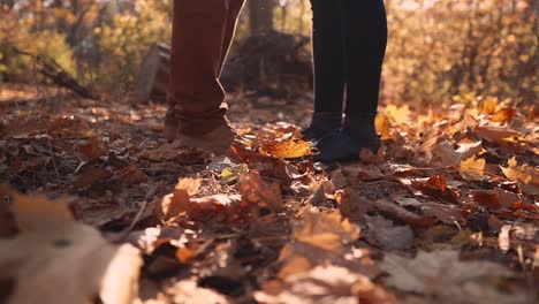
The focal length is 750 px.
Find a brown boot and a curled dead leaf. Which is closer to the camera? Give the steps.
Brown boot: at (211, 139), depth ≈ 242.5 cm
Curled dead leaf: at (288, 149), depth ≈ 210.0 cm
Comparison: 210.0 < 242.5
Closer to the camera: curled dead leaf
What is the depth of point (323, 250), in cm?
149.2
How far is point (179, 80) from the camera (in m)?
2.429
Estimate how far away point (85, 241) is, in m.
1.384
